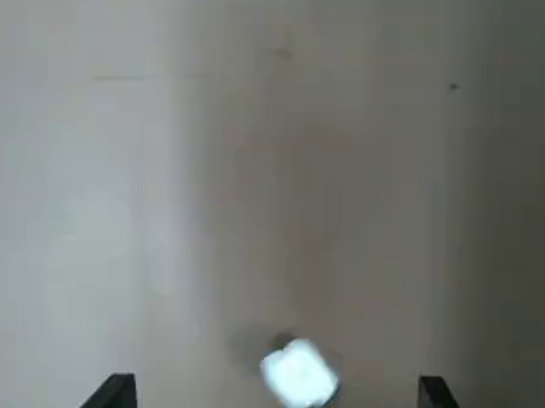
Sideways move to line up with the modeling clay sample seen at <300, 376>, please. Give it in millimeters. 3 to the right
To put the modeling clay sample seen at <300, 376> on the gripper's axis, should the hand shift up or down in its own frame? down
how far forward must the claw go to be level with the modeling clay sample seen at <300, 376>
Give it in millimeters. 134
